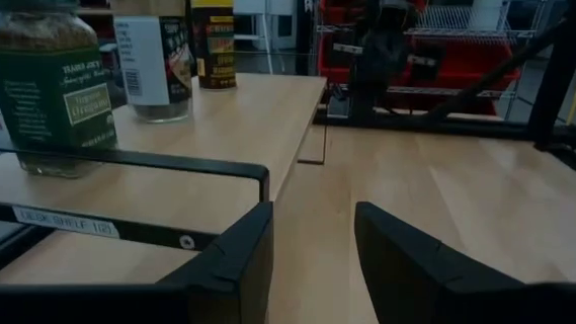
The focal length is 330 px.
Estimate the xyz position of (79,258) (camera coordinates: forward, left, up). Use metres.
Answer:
(0.341, 0.219, -0.102)

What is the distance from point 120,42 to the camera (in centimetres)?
25.3

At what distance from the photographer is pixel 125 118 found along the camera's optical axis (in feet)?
0.952

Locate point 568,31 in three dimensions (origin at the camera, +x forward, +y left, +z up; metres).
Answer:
(0.600, -0.519, 0.240)

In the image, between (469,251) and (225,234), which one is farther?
(469,251)

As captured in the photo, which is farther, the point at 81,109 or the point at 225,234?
the point at 81,109

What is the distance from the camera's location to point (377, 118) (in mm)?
736

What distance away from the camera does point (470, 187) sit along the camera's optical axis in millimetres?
498

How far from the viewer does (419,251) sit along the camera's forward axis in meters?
0.071

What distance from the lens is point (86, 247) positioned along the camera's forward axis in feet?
1.169

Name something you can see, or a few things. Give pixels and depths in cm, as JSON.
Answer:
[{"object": "board", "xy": [214, 117], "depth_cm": 30.4}]

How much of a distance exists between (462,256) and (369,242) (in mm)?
27

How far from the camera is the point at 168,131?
0.267 meters

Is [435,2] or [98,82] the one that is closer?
[98,82]

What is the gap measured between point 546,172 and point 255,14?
16.589ft

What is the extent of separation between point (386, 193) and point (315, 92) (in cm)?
18.6

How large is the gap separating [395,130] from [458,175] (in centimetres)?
22.3

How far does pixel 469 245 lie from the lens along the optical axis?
375mm
